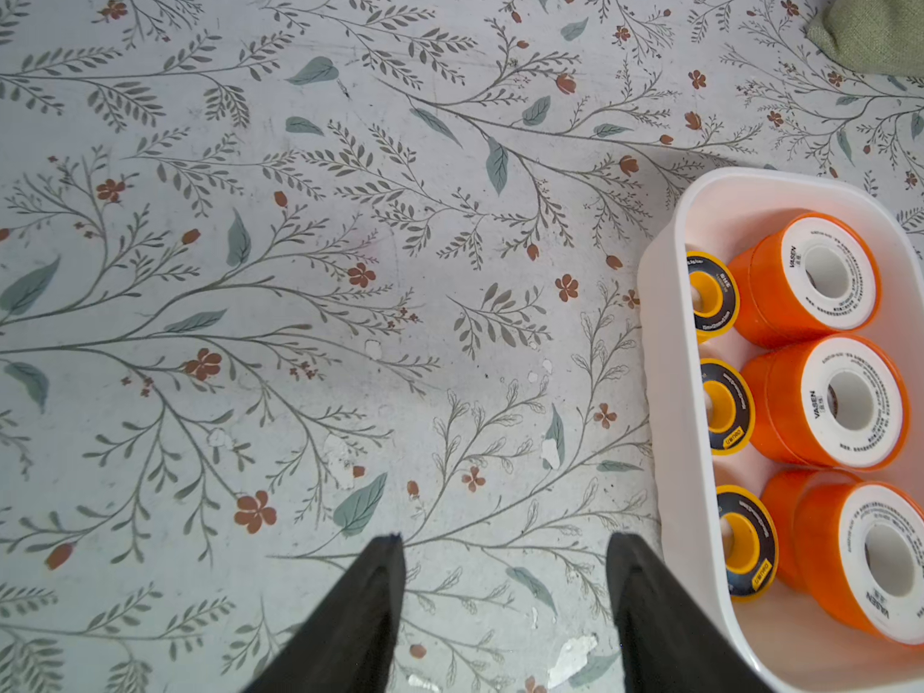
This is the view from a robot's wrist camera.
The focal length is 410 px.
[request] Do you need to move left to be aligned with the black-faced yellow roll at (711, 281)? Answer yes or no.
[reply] No
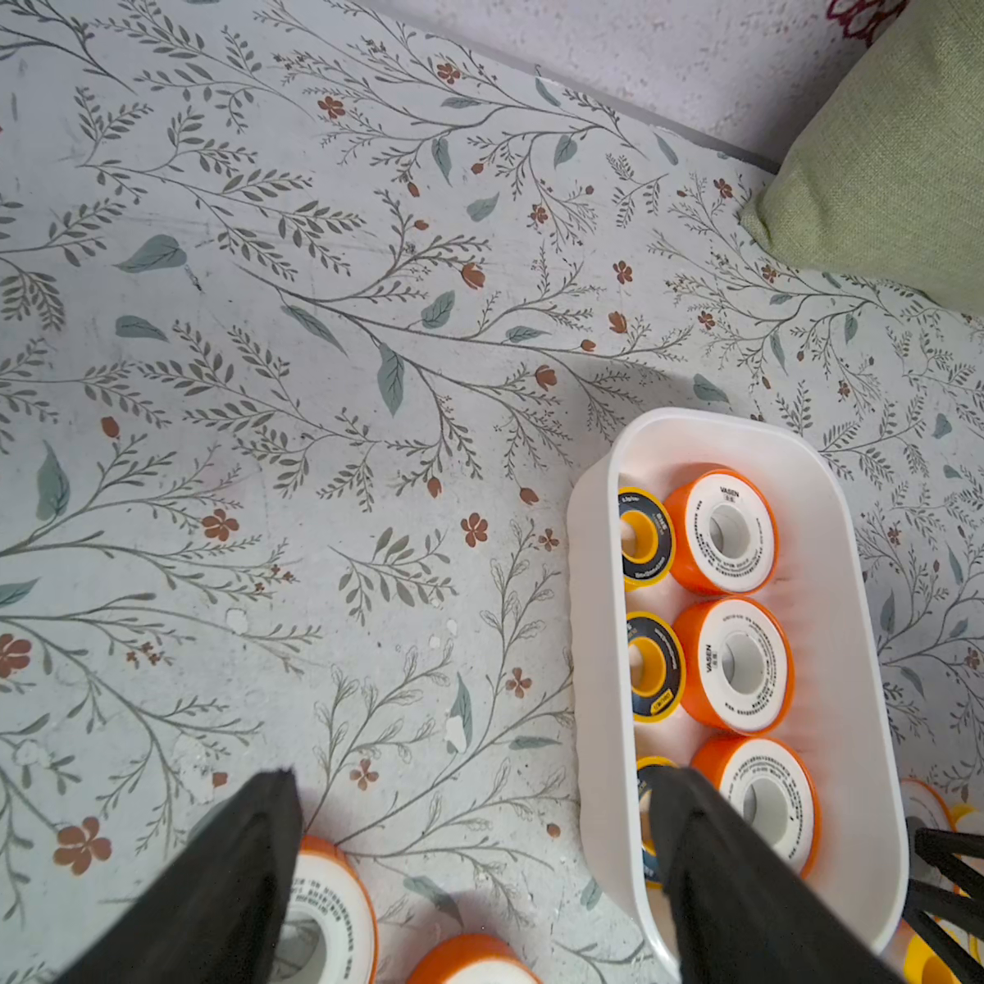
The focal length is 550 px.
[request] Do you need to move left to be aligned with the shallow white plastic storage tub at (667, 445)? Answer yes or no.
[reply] No
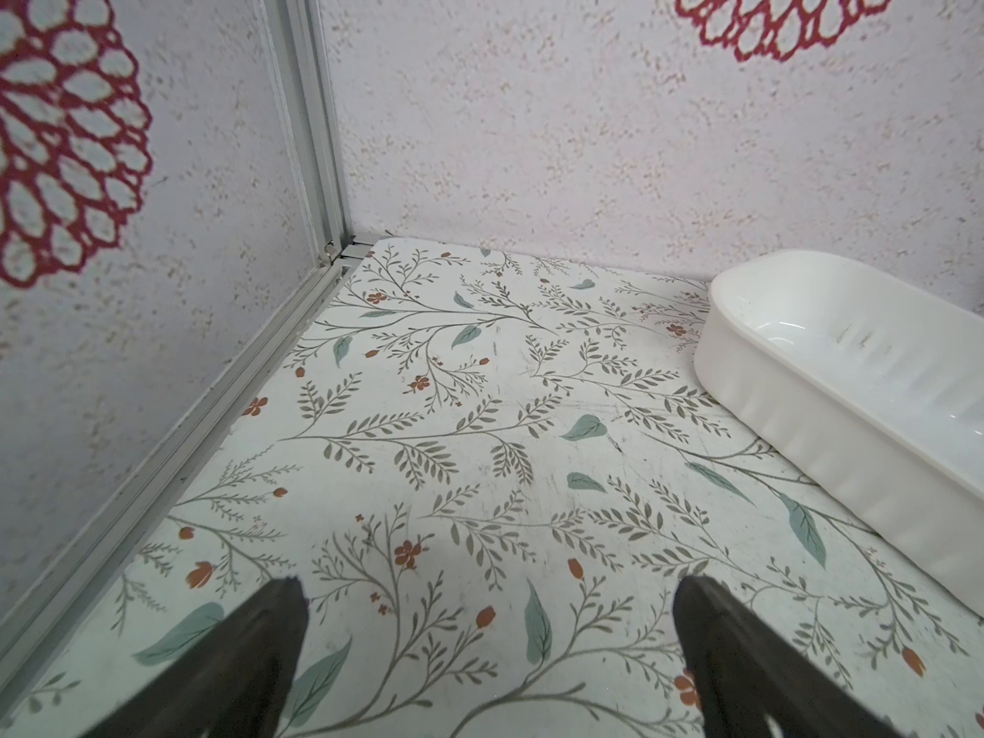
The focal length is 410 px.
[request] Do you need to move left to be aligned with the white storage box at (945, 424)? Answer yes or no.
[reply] No
